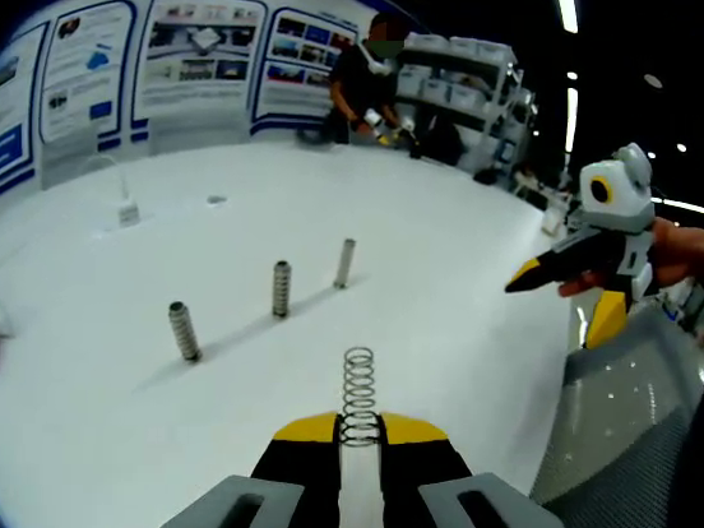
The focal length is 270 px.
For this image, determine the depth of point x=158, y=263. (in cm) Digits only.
27

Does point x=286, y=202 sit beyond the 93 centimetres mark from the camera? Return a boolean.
false

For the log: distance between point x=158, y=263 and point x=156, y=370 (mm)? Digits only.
159

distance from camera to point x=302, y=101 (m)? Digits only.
2.14

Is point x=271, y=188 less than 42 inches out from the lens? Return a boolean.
true

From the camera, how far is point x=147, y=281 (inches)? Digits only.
10

